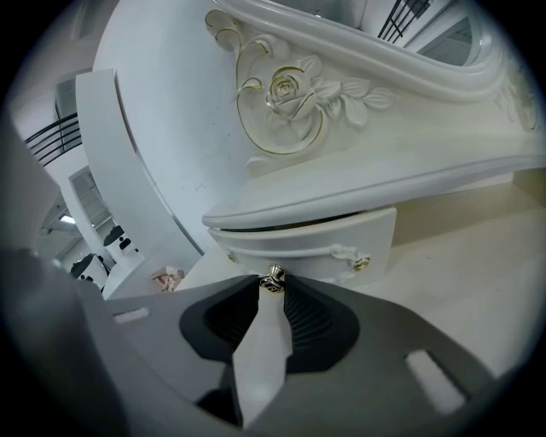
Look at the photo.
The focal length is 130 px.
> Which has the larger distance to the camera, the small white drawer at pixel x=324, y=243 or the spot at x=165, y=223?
The spot at x=165, y=223.
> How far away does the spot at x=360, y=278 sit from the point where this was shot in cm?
~10 centimeters.
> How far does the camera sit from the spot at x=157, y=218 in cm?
~54 centimeters.
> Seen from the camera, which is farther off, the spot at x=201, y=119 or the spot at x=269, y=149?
The spot at x=201, y=119.
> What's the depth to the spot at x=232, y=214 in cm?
~11 centimeters.
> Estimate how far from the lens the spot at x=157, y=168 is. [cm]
~46 centimeters.
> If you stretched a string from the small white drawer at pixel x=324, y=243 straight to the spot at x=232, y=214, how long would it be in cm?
~8 centimeters.
